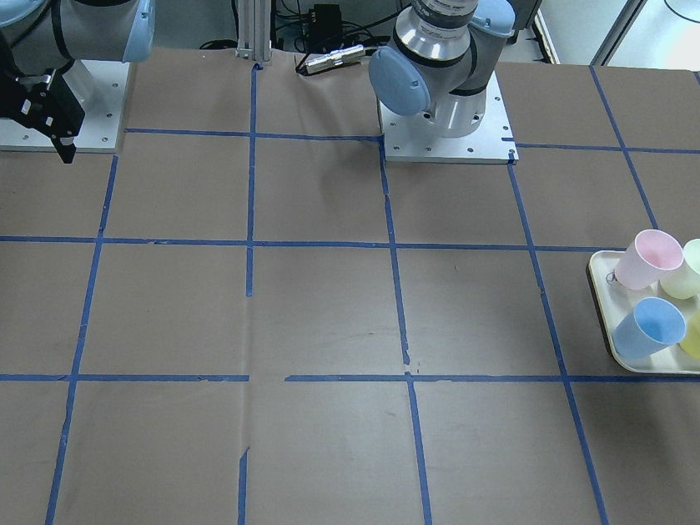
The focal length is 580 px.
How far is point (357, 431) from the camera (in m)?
0.82
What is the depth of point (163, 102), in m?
1.13
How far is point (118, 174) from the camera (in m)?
1.03
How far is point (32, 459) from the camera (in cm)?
78.2
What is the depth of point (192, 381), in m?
0.84
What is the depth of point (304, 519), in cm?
76.2
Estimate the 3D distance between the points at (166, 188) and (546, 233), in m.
0.67
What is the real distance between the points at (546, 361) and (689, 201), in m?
0.46
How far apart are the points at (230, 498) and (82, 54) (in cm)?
73.3
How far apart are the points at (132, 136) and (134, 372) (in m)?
0.47
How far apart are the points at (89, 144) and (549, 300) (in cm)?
83.7
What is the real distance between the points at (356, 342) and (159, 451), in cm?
32.5
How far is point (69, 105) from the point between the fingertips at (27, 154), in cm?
9.8
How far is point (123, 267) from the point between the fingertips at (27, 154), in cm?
35.1
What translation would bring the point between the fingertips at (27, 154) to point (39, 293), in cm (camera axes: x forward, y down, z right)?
30.2, 14.5, -12.0
